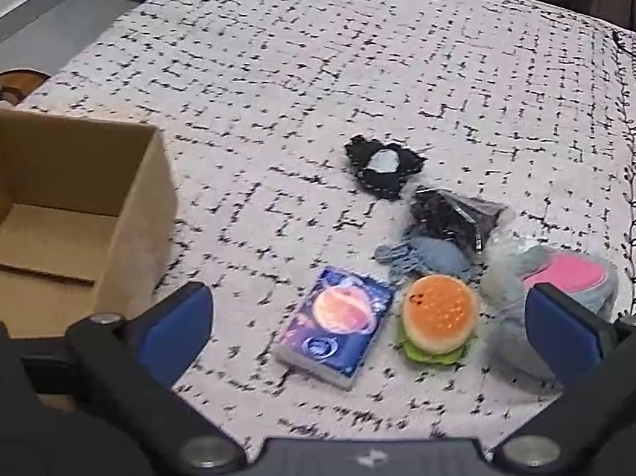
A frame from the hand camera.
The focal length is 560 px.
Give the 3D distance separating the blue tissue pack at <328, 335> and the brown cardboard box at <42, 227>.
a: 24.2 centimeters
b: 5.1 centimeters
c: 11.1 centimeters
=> a
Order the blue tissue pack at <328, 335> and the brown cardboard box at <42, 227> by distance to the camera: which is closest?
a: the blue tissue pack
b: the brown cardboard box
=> a
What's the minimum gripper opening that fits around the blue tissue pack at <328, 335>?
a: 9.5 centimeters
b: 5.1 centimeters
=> b
